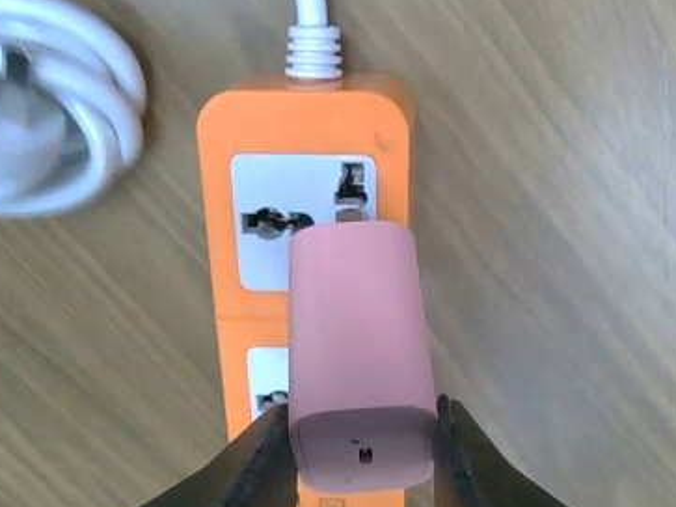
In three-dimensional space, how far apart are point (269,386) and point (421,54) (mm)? Roughly 93 millimetres.
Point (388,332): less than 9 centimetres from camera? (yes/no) No.
